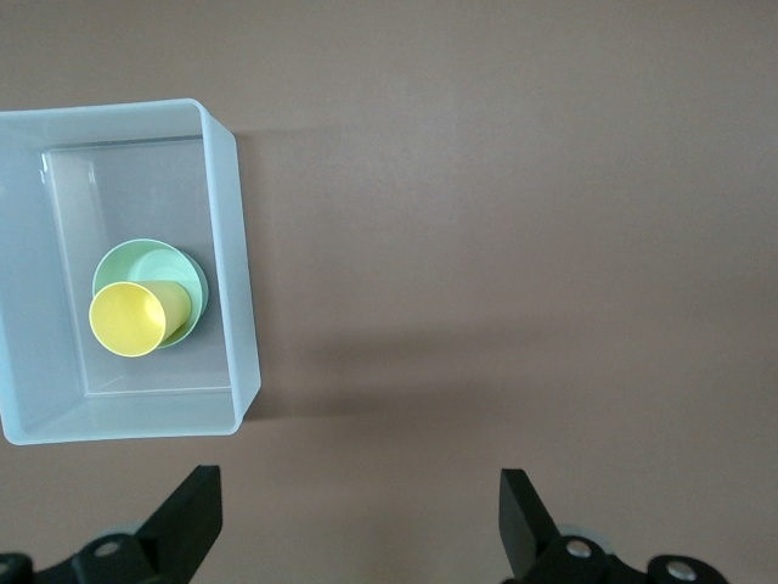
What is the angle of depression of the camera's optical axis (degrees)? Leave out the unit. 82
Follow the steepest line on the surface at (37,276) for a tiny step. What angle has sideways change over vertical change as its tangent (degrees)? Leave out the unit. 1
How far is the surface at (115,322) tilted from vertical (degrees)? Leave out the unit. 57
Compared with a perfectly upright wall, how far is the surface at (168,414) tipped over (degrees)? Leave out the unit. 3
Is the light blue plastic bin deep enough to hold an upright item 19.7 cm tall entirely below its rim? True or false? False.
